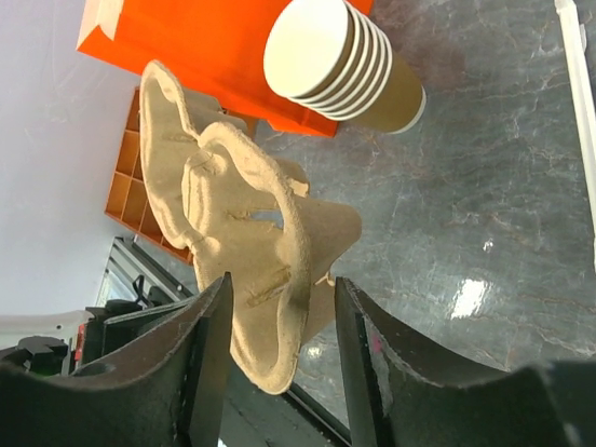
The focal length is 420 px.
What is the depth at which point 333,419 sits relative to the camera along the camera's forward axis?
0.46 meters

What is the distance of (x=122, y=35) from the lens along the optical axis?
0.33 metres

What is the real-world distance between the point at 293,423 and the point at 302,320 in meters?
0.40

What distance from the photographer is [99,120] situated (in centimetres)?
80.2

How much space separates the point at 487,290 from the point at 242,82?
0.978 ft

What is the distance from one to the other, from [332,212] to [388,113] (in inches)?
10.29

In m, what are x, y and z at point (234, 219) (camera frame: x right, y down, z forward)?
(-0.033, -0.002, 0.220)

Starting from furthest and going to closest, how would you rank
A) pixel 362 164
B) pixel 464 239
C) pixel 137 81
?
pixel 137 81
pixel 362 164
pixel 464 239

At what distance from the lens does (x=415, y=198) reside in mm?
428

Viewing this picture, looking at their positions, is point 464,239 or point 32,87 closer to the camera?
point 464,239

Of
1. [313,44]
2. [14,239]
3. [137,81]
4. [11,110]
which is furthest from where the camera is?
[137,81]

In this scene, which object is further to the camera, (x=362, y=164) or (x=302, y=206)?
(x=362, y=164)

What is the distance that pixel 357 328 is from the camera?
0.323ft

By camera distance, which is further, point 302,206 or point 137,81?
point 137,81

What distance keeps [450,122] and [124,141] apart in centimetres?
65.3

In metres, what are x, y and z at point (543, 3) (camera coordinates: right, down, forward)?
(0.214, -0.192, 0.370)

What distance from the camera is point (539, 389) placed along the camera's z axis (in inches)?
1.35

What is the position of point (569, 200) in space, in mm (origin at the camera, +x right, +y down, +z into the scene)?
(215, -18, 335)

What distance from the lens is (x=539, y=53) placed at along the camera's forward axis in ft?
1.20

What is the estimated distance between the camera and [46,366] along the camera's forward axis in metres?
0.32

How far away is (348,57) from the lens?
324mm

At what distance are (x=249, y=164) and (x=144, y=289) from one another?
2.284 feet

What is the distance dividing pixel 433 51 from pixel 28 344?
1.514 feet
